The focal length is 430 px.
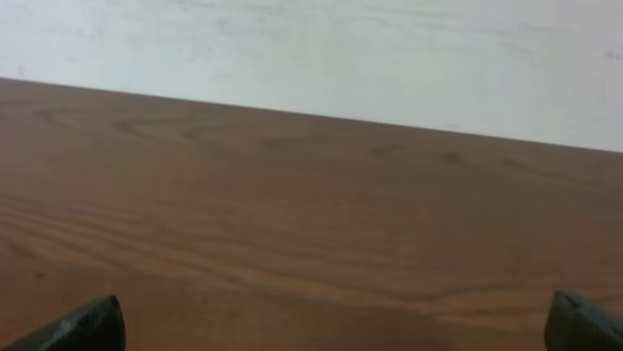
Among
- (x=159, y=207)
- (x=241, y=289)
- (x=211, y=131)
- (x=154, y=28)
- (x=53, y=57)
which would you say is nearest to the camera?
(x=241, y=289)

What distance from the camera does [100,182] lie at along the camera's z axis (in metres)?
0.442

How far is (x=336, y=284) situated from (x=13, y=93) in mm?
565

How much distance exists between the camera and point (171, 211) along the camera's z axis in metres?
0.406

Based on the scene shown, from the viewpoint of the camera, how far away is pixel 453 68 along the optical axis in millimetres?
545

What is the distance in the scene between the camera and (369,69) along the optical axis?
1.863 feet

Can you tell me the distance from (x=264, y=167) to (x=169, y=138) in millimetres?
135

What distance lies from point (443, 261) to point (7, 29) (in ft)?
2.275

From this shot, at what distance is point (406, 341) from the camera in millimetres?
293

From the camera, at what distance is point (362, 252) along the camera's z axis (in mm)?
370

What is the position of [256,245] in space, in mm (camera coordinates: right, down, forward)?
(-46, 60, 370)

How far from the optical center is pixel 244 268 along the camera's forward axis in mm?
347

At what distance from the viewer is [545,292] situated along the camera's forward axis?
339mm

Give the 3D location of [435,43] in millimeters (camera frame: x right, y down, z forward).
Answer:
(157, -168, 535)

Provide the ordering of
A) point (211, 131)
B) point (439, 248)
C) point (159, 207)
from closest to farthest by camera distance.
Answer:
point (439, 248)
point (159, 207)
point (211, 131)

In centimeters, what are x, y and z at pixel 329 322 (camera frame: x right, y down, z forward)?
(1.3, 10.4, 30.4)

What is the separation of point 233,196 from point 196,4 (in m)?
0.295

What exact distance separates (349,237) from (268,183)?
116mm

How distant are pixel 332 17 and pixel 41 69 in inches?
18.01

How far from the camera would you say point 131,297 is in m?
0.315

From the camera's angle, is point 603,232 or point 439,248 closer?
point 439,248

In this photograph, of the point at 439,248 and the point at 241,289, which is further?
the point at 439,248

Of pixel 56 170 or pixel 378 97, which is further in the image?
pixel 378 97
